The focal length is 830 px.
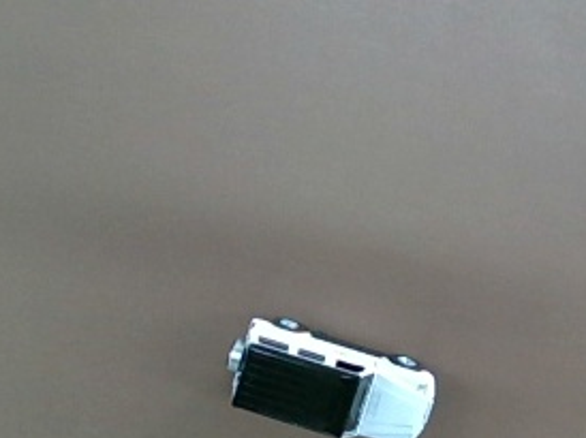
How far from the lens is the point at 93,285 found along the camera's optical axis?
0.573m

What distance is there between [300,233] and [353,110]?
0.089 m

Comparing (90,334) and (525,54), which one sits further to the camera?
(90,334)

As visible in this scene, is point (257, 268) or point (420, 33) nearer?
point (420, 33)

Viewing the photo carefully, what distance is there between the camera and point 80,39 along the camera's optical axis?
54.9 cm

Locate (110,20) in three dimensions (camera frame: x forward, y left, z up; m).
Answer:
(0.545, 0.118, 0.130)

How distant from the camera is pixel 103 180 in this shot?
1.844ft

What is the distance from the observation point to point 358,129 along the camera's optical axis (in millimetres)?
533

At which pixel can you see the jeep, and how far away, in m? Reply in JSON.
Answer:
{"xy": [332, 385], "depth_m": 0.510}

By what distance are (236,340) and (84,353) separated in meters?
0.105

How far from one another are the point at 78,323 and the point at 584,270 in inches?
13.37

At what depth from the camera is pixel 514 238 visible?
0.529 meters

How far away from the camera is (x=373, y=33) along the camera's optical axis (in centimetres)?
52.2

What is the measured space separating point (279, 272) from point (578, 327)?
20.0cm

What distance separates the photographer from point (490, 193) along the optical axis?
0.527 m

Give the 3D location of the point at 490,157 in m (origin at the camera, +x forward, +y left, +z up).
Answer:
(0.524, -0.127, 0.040)

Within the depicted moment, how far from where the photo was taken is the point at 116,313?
22.60 inches

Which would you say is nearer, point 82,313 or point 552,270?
point 552,270
